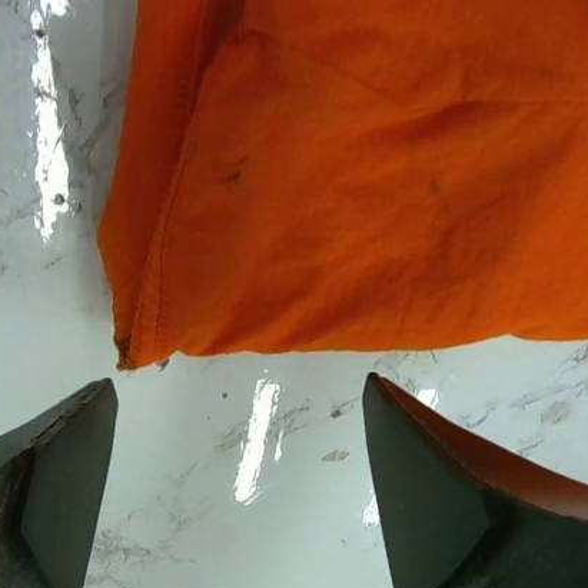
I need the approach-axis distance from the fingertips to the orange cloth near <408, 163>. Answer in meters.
I'd say 0.051 m.
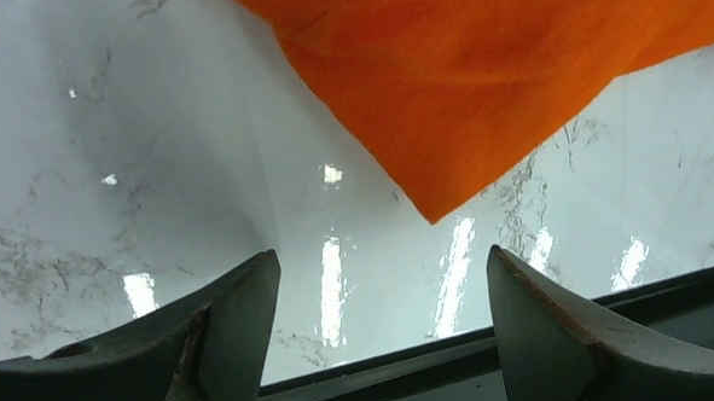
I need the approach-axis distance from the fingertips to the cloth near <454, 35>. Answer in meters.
I'd say 0.029 m.
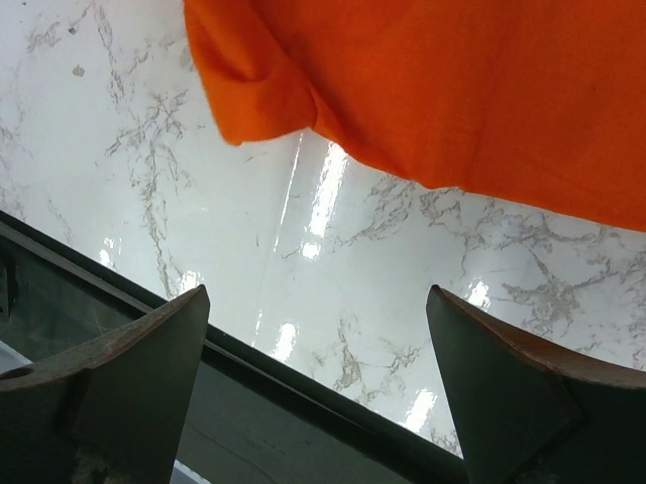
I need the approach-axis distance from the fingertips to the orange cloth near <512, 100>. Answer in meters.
I'd say 0.076 m.
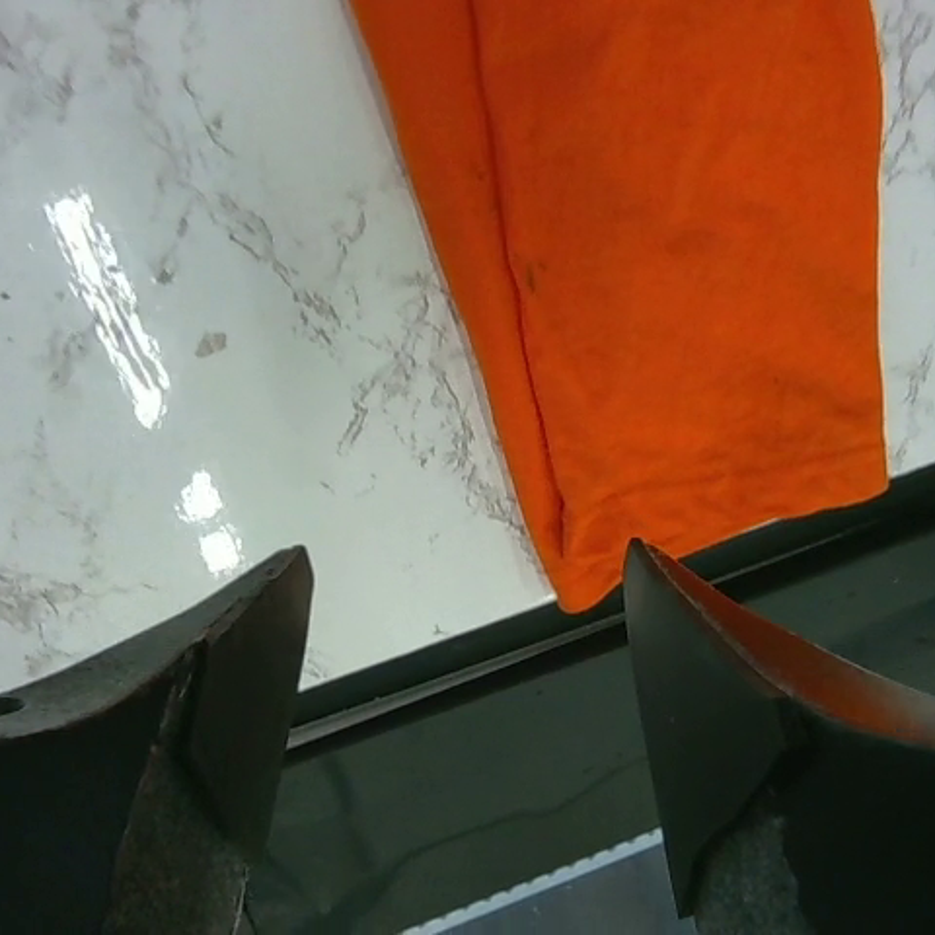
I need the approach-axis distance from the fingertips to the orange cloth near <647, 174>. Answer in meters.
I'd say 0.154 m.
